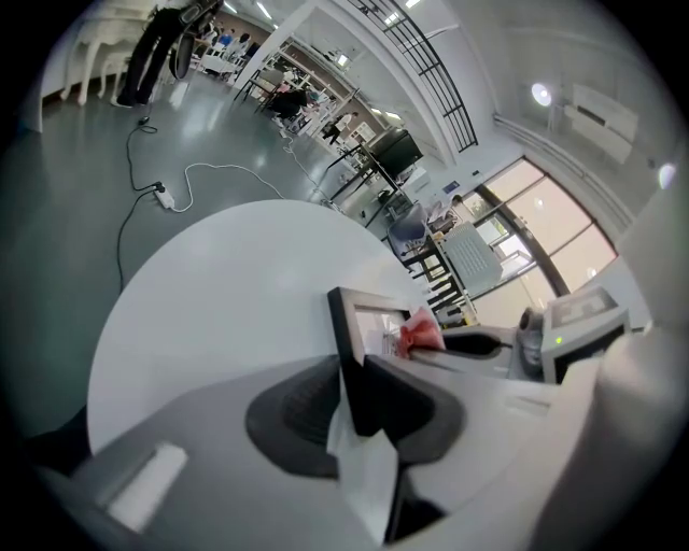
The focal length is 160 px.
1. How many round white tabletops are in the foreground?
Just one
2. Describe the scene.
A gripper reaches over a white surface toward a dark-edged frame, with a reddish-pink object beside it. Behind it is a large, bright indoor space with a grey-green floor, cables, desks and a few people. Large windows and a railing are visible to the right and above.
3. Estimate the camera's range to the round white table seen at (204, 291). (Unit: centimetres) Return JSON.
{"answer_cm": 7.1}
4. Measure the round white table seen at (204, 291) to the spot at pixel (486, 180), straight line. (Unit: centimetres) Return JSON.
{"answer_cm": 572.0}
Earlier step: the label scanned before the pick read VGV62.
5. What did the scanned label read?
VGV62
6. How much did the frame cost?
I can't tell its price from the photo.
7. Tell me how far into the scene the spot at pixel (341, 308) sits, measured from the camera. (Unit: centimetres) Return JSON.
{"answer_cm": 13.4}
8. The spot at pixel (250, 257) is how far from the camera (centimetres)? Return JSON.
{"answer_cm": 10.2}
